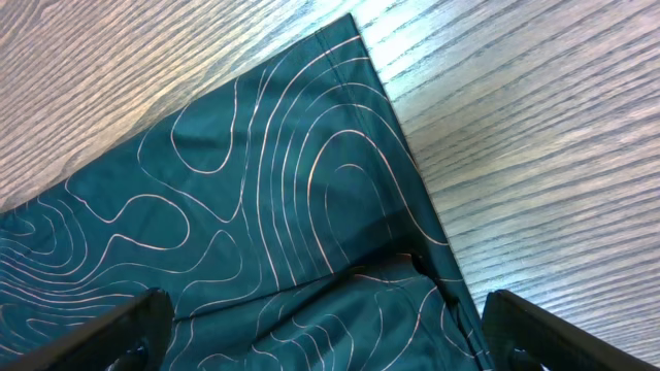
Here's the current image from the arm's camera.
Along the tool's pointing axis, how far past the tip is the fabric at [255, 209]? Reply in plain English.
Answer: Along the tool axis, the fabric sits beyond the tool tip by 11cm.
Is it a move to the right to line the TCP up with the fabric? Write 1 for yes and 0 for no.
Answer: 0
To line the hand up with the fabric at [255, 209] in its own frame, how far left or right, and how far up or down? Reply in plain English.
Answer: The sideways and vertical offset from the gripper's axis to the fabric at [255, 209] is 5cm left and 3cm down.
